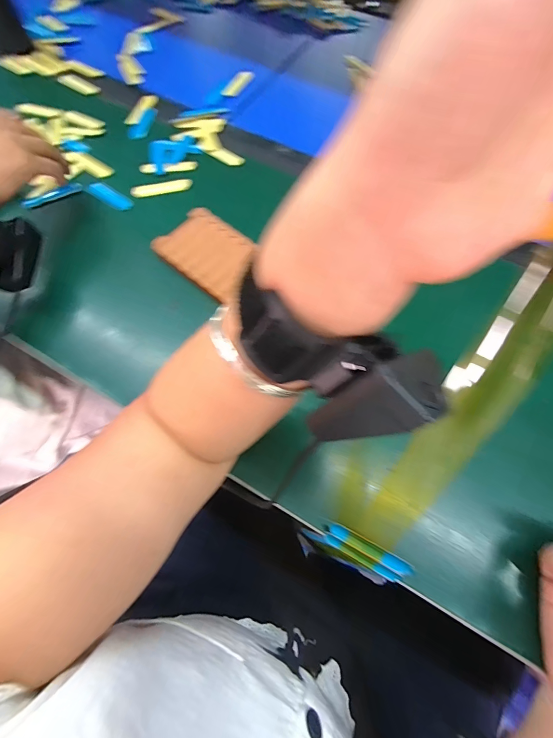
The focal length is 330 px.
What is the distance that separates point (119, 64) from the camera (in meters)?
0.501

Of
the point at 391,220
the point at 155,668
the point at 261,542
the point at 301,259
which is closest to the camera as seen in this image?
the point at 391,220

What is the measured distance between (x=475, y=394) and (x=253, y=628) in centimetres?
35.6

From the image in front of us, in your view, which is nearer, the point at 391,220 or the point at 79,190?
the point at 391,220

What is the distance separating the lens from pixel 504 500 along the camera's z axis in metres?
0.512

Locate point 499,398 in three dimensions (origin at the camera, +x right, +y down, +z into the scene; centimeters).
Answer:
(9.6, 1.3, 14.4)

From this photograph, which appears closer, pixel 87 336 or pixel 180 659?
pixel 180 659

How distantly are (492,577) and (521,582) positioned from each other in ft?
0.108

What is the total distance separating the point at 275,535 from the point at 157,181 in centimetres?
50.4

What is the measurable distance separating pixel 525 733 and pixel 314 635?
8.06 inches

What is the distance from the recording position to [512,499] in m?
0.503

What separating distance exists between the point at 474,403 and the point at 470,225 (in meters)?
0.079

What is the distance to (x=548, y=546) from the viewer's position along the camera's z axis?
24.6 centimetres

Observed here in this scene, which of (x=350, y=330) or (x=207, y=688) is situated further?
(x=207, y=688)

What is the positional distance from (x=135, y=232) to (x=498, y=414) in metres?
0.430

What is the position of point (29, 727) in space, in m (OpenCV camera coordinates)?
(-0.093, 0.134, 0.125)

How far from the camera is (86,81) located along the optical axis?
1.578 feet

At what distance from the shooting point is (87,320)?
41.5 centimetres

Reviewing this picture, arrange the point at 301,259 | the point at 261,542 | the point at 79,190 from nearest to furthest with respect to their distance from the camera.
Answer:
the point at 301,259
the point at 79,190
the point at 261,542

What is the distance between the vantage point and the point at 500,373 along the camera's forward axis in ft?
0.466

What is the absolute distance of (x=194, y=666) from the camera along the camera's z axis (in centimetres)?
19.2

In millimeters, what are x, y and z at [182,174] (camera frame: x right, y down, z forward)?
(-118, -244, 418)

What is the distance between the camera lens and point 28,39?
0.499 meters
